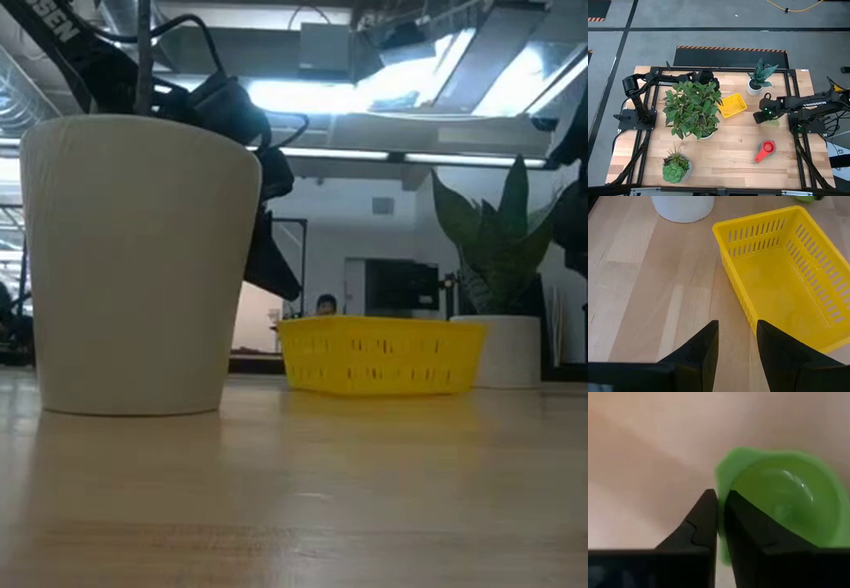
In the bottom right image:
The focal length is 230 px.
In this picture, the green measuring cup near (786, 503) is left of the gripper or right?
right

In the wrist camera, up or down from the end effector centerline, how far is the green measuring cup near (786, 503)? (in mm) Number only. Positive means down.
2

